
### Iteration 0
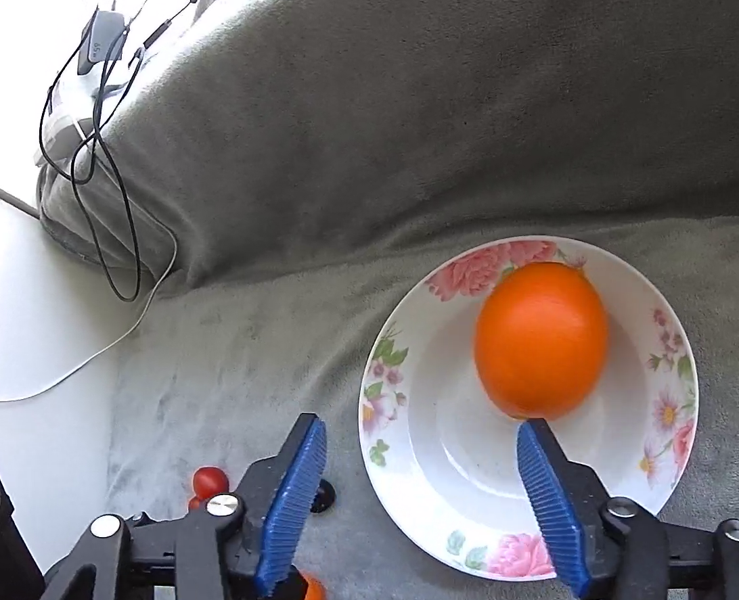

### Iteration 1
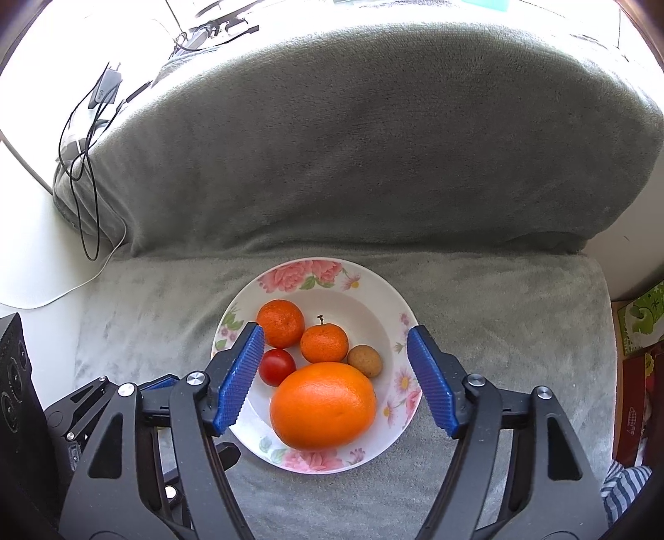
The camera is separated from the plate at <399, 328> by eighteen centimetres.
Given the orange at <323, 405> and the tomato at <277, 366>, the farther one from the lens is the tomato.
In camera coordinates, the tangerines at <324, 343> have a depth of eighteen centimetres.

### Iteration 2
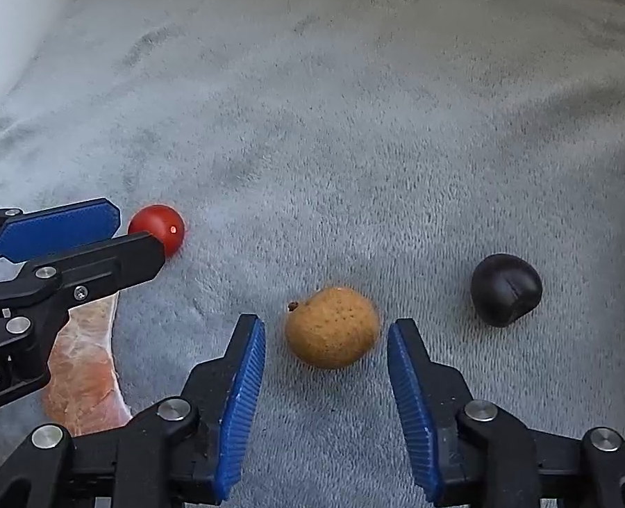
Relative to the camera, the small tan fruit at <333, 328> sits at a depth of thirteen centimetres.

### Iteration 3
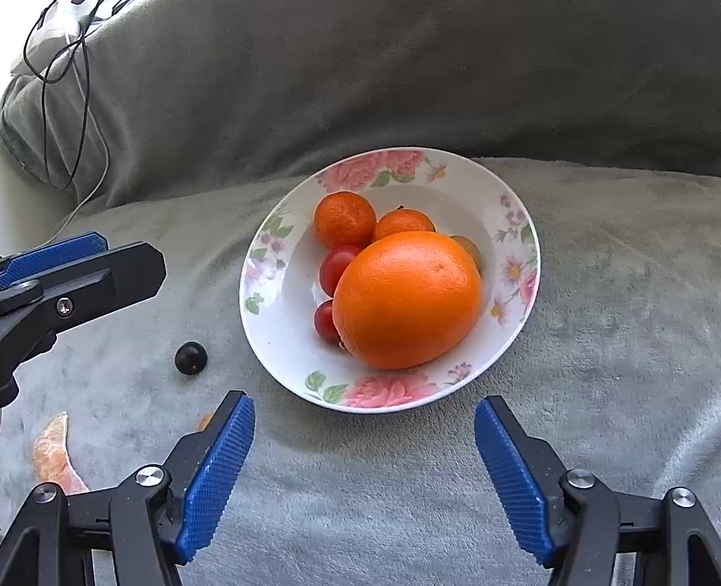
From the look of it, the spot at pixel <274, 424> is twenty-two centimetres from the camera.
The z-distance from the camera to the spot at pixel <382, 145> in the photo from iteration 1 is fifteen centimetres.

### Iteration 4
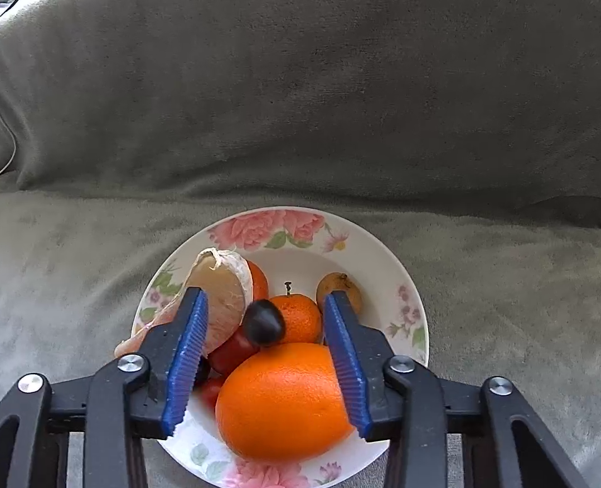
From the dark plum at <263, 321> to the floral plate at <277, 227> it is nine centimetres.
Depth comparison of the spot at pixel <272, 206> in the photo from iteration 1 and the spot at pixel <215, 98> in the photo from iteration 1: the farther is the spot at pixel <272, 206> in the photo from iteration 1.
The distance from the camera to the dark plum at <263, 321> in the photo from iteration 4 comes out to fifteen centimetres.
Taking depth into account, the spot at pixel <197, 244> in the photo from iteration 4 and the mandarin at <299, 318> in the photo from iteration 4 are nine centimetres apart.
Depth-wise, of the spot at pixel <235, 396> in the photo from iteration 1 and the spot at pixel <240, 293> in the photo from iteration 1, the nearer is the spot at pixel <235, 396> in the photo from iteration 1.
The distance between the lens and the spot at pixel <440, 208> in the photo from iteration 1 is nineteen centimetres.
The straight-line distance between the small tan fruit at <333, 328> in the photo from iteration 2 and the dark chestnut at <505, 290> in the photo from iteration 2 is five centimetres.
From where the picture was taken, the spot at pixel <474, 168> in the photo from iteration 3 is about twenty-three centimetres away.
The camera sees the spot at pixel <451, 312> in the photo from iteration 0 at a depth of twenty-four centimetres.
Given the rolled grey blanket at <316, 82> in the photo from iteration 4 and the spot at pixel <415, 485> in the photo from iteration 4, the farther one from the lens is the rolled grey blanket at <316, 82> in the photo from iteration 4.
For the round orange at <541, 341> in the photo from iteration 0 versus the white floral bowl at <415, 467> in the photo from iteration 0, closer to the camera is the round orange.
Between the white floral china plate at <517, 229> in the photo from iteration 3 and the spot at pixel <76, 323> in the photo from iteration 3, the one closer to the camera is the spot at pixel <76, 323> in the photo from iteration 3.
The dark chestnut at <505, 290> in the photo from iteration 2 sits twelve centimetres from the camera.
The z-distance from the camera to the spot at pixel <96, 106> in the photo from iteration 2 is twenty-three centimetres.
